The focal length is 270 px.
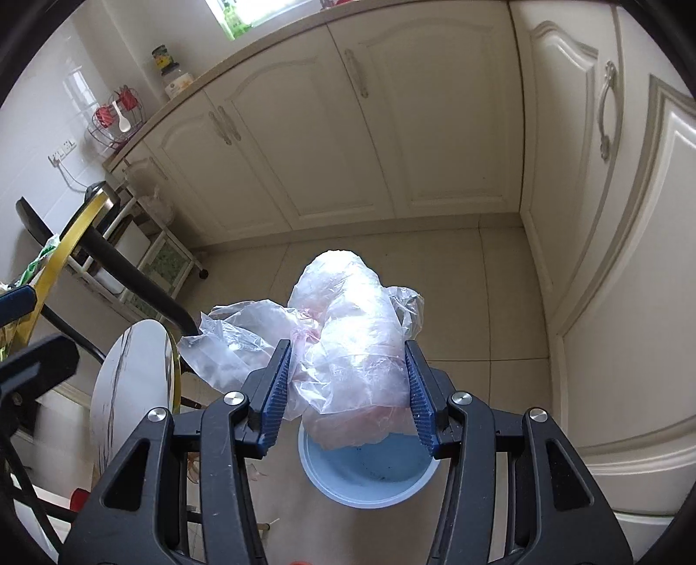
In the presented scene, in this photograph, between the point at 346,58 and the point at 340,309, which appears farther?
the point at 346,58

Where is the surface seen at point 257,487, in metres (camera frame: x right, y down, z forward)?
(-0.256, 0.607, 0.573)

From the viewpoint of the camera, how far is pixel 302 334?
138 mm

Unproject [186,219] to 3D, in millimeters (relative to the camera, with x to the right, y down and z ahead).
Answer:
(-753, -284, 1093)

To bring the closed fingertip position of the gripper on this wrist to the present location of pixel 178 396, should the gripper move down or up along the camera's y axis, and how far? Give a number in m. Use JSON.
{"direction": "down", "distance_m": 0.132}

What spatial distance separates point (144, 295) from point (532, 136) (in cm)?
83.0

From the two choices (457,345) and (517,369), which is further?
(457,345)

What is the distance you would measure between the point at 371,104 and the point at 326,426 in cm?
70.1

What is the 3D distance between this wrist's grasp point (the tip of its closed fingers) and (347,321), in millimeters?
16

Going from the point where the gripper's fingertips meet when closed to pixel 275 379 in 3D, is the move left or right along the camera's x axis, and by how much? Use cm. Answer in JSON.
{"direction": "left", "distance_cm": 2.7}

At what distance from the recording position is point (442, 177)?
0.713m

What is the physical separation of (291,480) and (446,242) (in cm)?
89.7

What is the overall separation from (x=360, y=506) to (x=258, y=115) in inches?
36.96

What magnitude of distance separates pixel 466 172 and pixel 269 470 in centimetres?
103.2

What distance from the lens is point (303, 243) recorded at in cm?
111.3

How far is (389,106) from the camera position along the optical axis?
572 millimetres

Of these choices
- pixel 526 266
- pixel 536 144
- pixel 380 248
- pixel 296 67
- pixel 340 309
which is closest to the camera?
pixel 340 309

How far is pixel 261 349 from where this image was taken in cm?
13.5

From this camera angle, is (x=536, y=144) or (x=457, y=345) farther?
(x=457, y=345)

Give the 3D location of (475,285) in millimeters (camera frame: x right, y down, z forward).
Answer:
(395, 18, 744)

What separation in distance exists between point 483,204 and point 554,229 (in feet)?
1.045

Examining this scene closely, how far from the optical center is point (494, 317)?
662 millimetres

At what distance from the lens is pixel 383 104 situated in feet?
1.874

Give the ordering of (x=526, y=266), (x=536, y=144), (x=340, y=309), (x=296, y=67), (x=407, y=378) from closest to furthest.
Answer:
1. (x=407, y=378)
2. (x=340, y=309)
3. (x=536, y=144)
4. (x=296, y=67)
5. (x=526, y=266)

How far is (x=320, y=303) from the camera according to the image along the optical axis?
15.0 cm

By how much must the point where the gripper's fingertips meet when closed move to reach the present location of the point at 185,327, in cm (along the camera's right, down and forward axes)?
(-22.8, 3.2, 20.0)

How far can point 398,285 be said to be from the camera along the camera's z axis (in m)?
0.842
